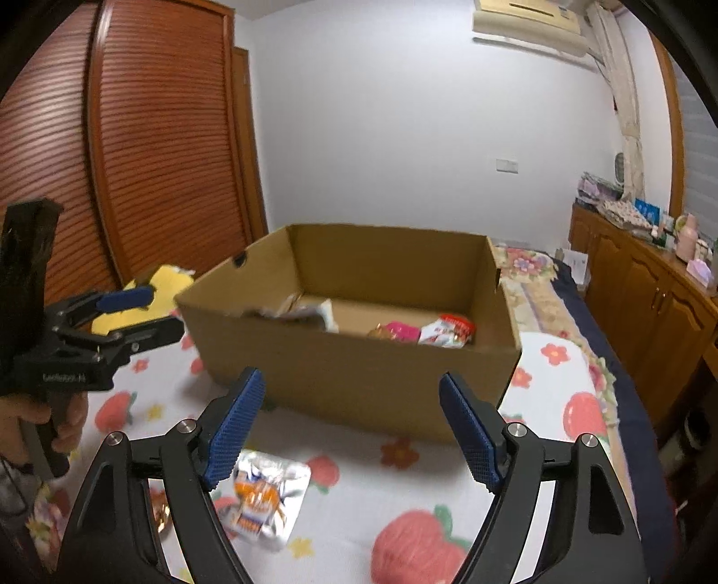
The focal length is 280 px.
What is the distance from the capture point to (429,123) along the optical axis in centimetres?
158.3

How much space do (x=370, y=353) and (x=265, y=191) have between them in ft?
7.71

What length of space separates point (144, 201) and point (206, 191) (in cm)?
31.3

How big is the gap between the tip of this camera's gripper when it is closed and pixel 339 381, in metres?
0.08

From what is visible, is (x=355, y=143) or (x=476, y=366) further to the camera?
(x=355, y=143)

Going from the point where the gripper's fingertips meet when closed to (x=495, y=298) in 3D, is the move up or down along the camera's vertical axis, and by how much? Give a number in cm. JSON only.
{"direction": "up", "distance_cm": 3.6}

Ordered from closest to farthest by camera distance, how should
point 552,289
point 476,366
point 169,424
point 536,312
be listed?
point 476,366 < point 169,424 < point 536,312 < point 552,289

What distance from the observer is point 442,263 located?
0.36 metres

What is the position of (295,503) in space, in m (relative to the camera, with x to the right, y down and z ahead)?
(-0.046, 0.167, 0.175)

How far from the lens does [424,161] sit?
174.1 cm

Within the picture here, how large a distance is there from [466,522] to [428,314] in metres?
0.29

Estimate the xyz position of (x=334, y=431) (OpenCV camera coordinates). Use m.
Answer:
(-0.017, 0.127, 0.240)

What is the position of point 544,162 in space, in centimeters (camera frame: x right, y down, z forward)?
(138.0, -97.0, 145.1)

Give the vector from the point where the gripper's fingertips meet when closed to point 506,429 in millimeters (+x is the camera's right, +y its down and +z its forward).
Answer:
(49, 6, -58)

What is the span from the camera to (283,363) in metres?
0.22

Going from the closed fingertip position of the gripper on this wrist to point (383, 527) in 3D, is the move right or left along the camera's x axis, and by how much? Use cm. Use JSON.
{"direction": "right", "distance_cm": 2.3}

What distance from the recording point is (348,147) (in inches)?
71.98

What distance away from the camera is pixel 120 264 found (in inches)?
24.26

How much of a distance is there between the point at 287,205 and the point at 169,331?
2.25 metres

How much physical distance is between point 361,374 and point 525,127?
209.3 centimetres

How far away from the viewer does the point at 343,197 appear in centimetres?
204.8

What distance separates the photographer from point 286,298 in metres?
0.42

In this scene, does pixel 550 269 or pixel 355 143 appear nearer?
pixel 550 269

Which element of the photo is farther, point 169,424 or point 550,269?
point 550,269

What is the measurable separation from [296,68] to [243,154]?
1.18 metres

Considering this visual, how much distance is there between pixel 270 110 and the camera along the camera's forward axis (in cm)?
178.3

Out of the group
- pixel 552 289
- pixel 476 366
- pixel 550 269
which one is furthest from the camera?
pixel 550 269
